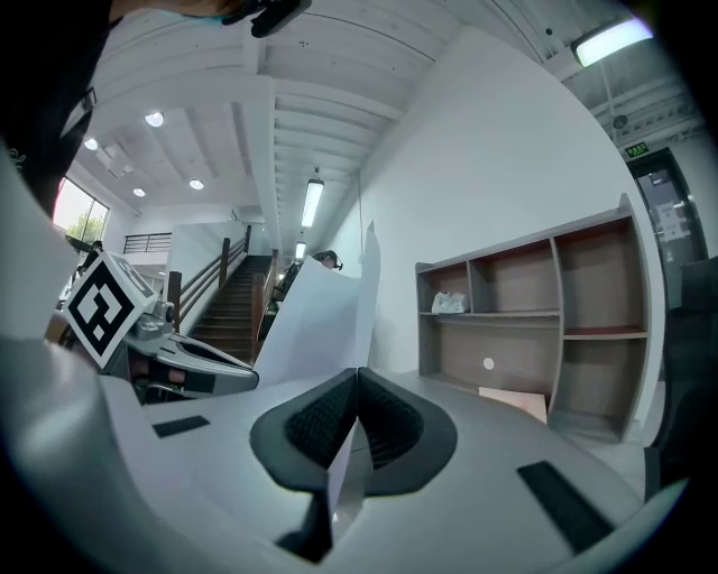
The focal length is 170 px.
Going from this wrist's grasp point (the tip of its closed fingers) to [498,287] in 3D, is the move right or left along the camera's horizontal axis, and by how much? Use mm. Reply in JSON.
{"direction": "right", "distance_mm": 579}

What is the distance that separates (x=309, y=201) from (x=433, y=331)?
217.7 cm

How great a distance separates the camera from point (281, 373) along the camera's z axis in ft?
0.522

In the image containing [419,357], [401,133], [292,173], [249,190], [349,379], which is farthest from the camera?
[249,190]

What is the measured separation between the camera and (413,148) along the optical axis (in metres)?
1.044

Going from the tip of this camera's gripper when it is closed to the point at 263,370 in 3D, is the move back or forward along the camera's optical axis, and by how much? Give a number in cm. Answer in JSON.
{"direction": "forward", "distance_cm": 5.4}

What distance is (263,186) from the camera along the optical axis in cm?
190.0

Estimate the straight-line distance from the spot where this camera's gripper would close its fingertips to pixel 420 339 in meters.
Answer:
0.835

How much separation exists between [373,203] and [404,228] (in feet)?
2.199

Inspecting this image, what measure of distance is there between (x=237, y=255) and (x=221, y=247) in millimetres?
448

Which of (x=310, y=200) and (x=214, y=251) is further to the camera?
(x=214, y=251)

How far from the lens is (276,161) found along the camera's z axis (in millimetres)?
1726

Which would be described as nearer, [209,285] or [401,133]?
[401,133]

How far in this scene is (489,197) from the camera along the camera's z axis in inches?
23.15

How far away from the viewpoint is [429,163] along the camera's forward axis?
91.6 centimetres

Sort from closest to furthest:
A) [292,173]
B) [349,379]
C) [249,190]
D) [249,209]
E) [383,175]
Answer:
[349,379]
[383,175]
[292,173]
[249,190]
[249,209]

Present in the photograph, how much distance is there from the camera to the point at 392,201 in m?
1.348

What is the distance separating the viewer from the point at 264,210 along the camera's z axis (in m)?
2.428

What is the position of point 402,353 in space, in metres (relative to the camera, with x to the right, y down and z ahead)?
(0.326, 0.497, 1.181)

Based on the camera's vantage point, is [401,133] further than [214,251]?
No

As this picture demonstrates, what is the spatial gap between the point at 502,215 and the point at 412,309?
75.7 cm

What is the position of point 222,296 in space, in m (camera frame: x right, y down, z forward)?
(-2.856, 0.212, 3.018)

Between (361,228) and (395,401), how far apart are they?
2.017 m

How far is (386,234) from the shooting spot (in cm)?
143.9

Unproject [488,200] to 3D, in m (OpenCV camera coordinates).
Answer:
(0.581, -0.385, 0.595)

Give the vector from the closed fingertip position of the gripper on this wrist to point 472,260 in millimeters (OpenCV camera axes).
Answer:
(454, -154, 476)

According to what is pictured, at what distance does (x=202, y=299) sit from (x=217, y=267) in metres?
0.876
